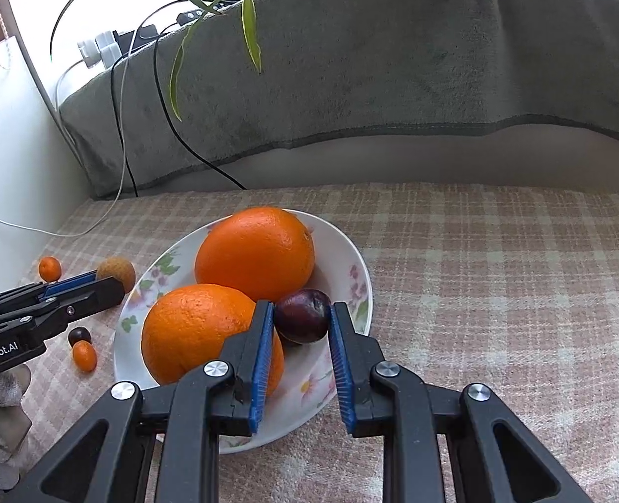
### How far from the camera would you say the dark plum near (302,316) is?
That's 0.111 metres.

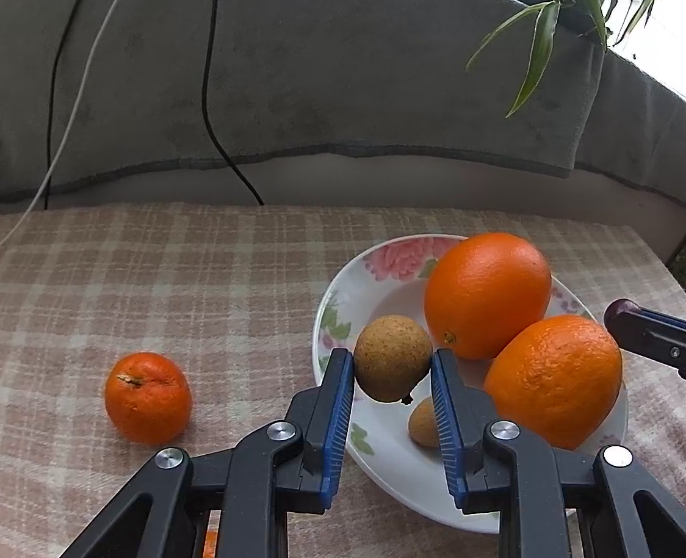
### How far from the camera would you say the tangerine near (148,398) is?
That's 0.135 metres.

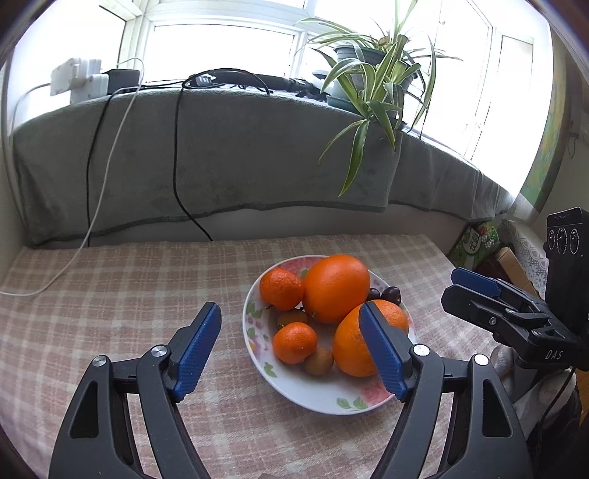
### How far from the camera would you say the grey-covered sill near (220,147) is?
That's 0.257 metres.

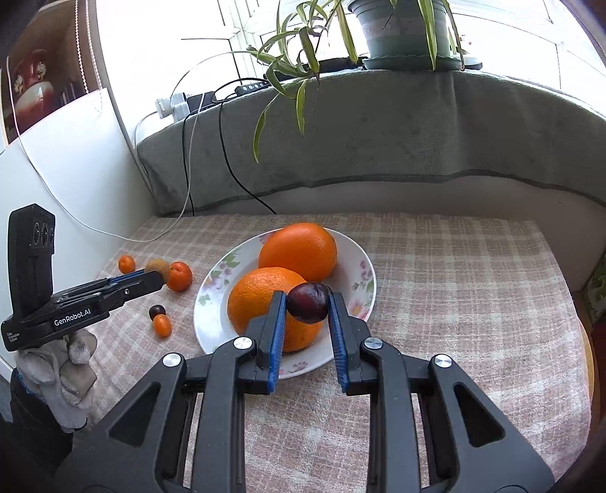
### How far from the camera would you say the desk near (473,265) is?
That's 0.206 metres.

